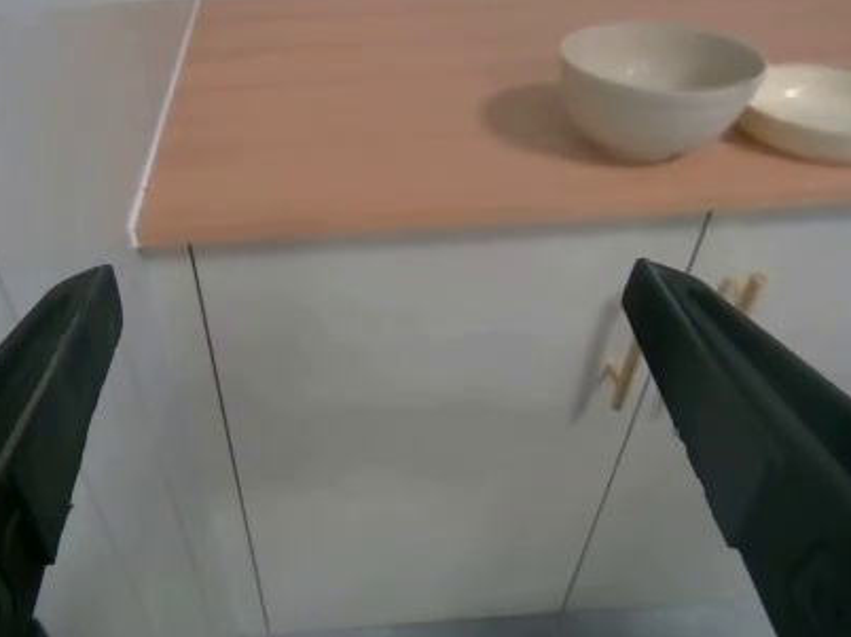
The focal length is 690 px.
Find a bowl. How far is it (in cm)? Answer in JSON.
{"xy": [621, 85], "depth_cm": 45.7}
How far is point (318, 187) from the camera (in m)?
0.48
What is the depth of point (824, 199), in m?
0.47
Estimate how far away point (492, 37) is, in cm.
72.5
